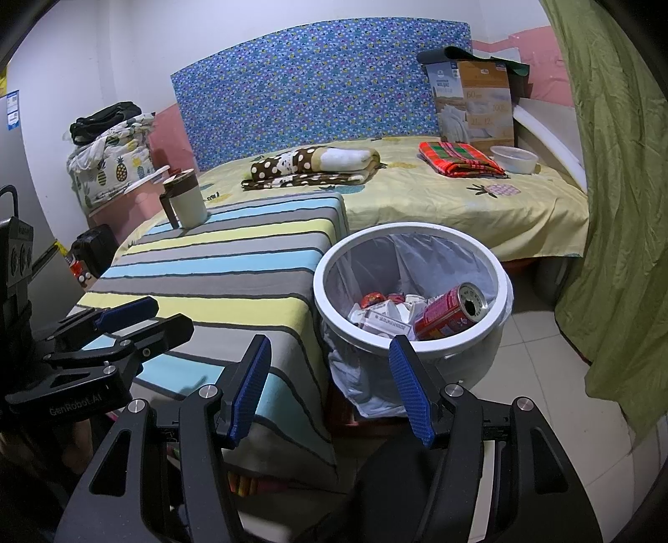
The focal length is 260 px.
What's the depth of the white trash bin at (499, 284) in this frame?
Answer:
9.8 in
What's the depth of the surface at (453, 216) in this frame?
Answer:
23.7 in
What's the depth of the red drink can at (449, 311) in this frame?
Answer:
9.6 in
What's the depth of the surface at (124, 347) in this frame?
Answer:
3.9 in
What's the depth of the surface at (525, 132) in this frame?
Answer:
31.7 in
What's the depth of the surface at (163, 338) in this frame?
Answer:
4.8 in
